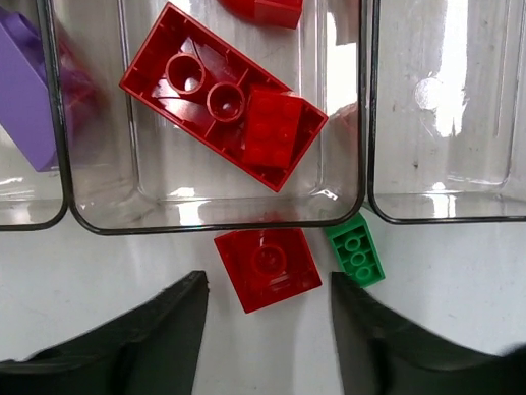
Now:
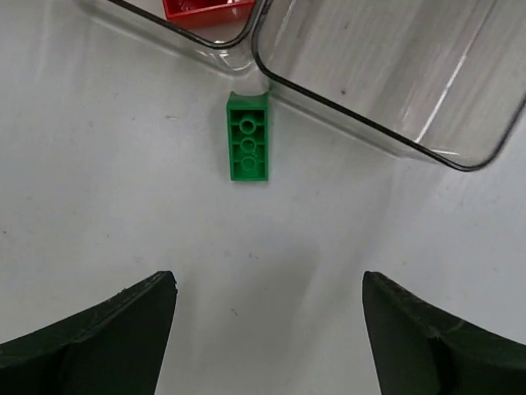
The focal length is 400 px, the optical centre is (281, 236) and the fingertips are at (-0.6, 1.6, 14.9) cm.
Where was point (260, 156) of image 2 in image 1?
[371, 260]
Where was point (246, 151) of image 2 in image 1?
[357, 263]
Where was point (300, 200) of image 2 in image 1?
[414, 279]
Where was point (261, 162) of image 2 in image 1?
[373, 265]
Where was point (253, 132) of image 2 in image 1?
[360, 246]
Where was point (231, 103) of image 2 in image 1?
[332, 233]
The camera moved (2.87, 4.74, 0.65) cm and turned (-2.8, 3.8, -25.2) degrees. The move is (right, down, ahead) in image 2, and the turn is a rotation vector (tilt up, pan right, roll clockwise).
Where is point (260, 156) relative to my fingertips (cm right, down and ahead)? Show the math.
Match in image 1: (371, 260)
Lens distortion: small
Without the rotation = (371, 260) rotated by (2.8, -3.8, 25.2) degrees = (330, 271)
Disparity in y = 271 − 156 = 115 px
Pixels from centre = 271 − 236 = 35 px
Depth = (focal length × move down − pixels from centre × move ahead) ÷ disparity = (400 × 4.74 − 35 × 0.65) ÷ 115 = (1896 − 22.75) ÷ 115 = 1873.25 ÷ 115 = 16.3 cm
Right of the camera = (x − centre x) × depth ÷ focal length = (260 − 281) × 16.3 ÷ 400 = -0.9 cm
Down from the camera = (y − centre y) × depth ÷ focal length = (156 − 236) × 16.3 ÷ 400 = -3.3 cm
Offset = (right, down, depth) − fingertips = (-0.9, -3.3, 16.3) − (-0.6, 1.6, 14.9) = (-0.3, -4.9, 1.4) cm
Between the fingers? no
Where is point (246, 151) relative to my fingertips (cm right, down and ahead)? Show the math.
Match in image 1: (357, 263)
Lens distortion: small
Without the rotation = (357, 263) rotated by (2.8, -3.8, 25.2) degrees = (316, 268)
Disparity in y = 268 − 151 = 117 px
Pixels from centre = 268 − 236 = 32 px
Depth = (focal length × move down − pixels from centre × move ahead) ÷ disparity = (400 × 4.74 − 32 × 0.65) ÷ 117 = (1896 − 20.8) ÷ 117 = 1875.2 ÷ 117 = 16.0 cm
Right of the camera = (x − centre x) × depth ÷ focal length = (246 − 281) × 16.0 ÷ 400 = -1.4 cm
Down from the camera = (y − centre y) × depth ÷ focal length = (151 − 236) × 16.0 ÷ 400 = -3.4 cm
Offset = (right, down, depth) − fingertips = (-1.4, -3.4, 16.0) − (-0.6, 1.6, 14.9) = (-0.8, -5.0, 1.1) cm
Between the fingers? no
